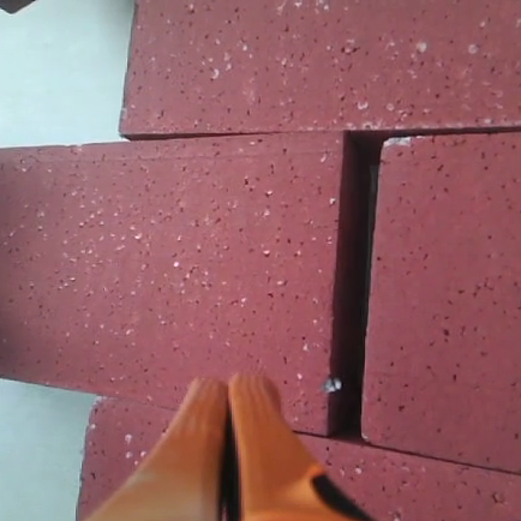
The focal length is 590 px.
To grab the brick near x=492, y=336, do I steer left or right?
right
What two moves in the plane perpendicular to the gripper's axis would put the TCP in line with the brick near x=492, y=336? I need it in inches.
3.6 in to the right, 1.0 in down
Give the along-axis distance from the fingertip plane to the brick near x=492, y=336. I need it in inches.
approximately 3.3 in
